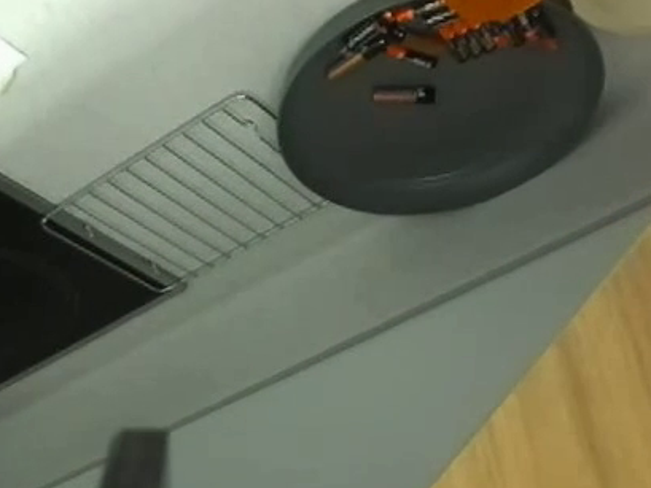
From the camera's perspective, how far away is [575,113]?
959mm

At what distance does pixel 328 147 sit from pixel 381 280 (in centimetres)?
17.1

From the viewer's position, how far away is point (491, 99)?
0.95m

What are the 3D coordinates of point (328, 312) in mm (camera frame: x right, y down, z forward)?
(2, 65, 1091)

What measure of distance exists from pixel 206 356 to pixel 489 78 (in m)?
0.41

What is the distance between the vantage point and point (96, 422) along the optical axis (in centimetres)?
121.5

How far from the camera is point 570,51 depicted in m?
0.91

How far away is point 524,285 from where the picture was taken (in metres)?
0.99

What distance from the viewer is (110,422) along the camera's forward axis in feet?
3.94

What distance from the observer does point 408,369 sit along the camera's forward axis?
1.02 meters

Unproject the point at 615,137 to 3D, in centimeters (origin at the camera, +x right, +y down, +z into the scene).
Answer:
(23.8, -8.7, 99.3)

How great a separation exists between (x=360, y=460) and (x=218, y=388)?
0.19 meters

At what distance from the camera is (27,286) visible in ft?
3.59

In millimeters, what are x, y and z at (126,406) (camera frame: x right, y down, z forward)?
(-209, 170, 1199)

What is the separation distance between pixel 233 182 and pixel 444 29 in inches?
9.42

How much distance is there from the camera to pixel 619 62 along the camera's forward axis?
37.33 inches
